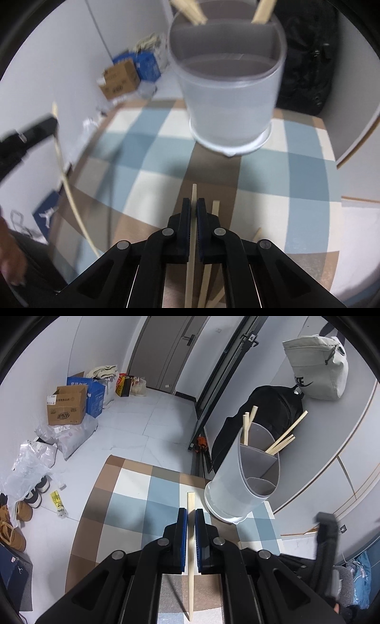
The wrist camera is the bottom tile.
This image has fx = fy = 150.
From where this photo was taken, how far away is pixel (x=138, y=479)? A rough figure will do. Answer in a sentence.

In this image, the depth of pixel (x=138, y=479) is roughly 11 inches.

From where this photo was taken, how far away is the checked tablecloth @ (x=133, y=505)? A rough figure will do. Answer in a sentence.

In this image, the depth of the checked tablecloth @ (x=133, y=505) is roughly 9 inches.

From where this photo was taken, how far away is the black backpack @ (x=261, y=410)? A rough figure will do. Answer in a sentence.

In this image, the depth of the black backpack @ (x=261, y=410) is roughly 17 inches.

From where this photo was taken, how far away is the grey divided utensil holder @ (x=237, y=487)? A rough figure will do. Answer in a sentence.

In this image, the depth of the grey divided utensil holder @ (x=237, y=487) is roughly 9 inches.

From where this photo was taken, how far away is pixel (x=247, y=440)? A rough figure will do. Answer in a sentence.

In this image, the depth of pixel (x=247, y=440) is roughly 10 inches.

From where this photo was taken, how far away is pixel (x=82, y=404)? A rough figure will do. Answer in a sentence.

In this image, the depth of pixel (x=82, y=404) is roughly 26 inches.

